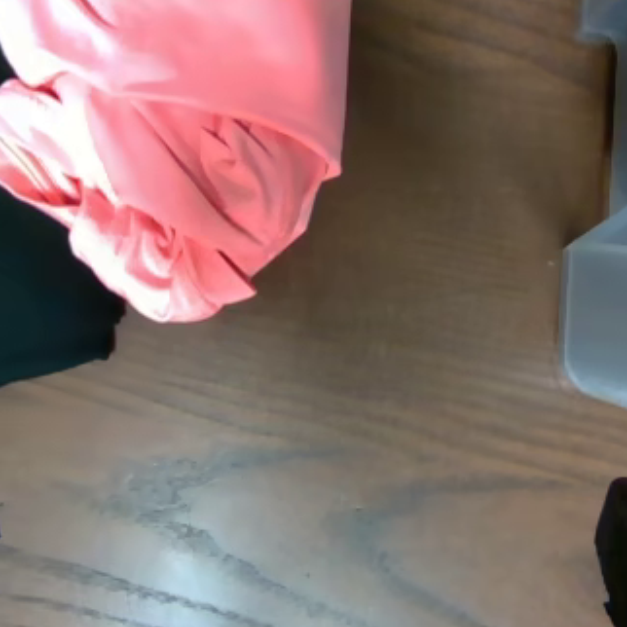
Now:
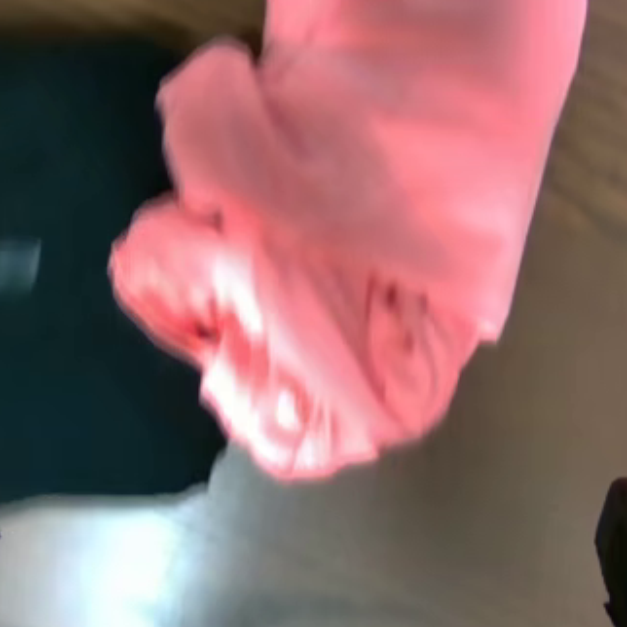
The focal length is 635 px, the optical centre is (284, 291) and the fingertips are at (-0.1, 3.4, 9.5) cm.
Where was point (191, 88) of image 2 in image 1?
out of view
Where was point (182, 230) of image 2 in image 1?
[20, 102]
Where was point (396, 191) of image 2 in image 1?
[202, 42]
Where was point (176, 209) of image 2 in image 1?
[12, 85]
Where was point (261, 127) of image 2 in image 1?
[70, 4]
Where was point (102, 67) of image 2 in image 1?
out of view
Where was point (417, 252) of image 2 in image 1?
[232, 86]
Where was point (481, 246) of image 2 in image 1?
[292, 74]
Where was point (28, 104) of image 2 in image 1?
out of view
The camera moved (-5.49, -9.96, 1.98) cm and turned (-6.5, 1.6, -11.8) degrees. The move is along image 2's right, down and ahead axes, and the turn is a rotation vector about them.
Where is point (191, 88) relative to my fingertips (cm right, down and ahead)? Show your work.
Same point in image 1: out of view, so can't triangulate
Depth by eye: about 20.7 cm
Right of the camera = (x - centre x) * depth / focal length = (191 - 284) * 20.7 / 635 = -3.0 cm
Down from the camera = (y - centre y) * depth / focal length = (88 - 291) * 20.7 / 635 = -6.6 cm
Offset = (right, down, depth) - fingertips = (-3.0, -6.6, 20.7) - (-0.1, 3.4, 9.5) = (-2.9, -10.0, 11.2) cm
Is that point where the fingertips would close? no
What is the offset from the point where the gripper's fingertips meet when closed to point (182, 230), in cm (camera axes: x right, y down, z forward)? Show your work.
Same point in image 1: (20, 102)
Lens distortion: small
With the camera's turn undone = (20, 102) rotated by (6.5, -1.6, 11.8) degrees = (41, -38)
Disparity in y = -38 - 230 = -268 px
Pixels from centre = -38 - 291 = -329 px
Depth = (focal length * move down - pixels from centre * move ahead) / disparity = (635 * (-9.96) - (-329) * 1.98) / (-268) = (-6324.6 - (-651.42)) / (-268) = -5673.18 / (-268) = 21.2 cm
Right of the camera = (x - centre x) * depth / focal length = (182 - 284) * 21.2 / 635 = -3.4 cm
Down from the camera = (y - centre y) * depth / focal length = (230 - 291) * 21.2 / 635 = -2.0 cm
Offset = (right, down, depth) - fingertips = (-3.4, -2.0, 21.2) - (-0.1, 3.4, 9.5) = (-3.3, -5.4, 11.7) cm
Is that point where the fingertips would close? no
